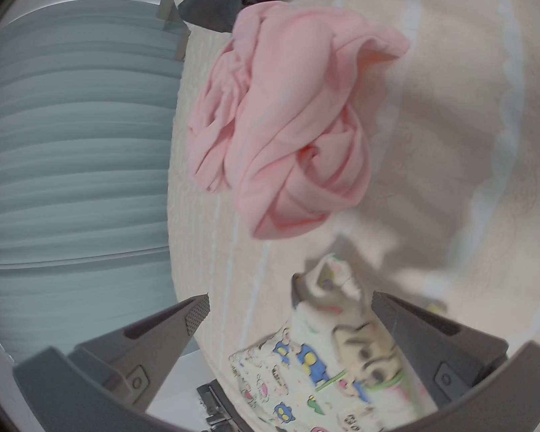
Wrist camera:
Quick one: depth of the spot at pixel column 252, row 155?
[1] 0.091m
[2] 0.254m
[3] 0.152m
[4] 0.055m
1
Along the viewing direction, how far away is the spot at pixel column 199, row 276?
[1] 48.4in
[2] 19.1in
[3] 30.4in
2
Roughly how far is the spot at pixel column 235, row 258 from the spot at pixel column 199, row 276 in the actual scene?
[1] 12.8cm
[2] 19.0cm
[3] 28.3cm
3
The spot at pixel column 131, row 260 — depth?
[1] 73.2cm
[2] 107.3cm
2
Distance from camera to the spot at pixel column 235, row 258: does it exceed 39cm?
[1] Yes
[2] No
2
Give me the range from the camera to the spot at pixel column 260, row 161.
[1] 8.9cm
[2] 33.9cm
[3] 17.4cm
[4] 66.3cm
1
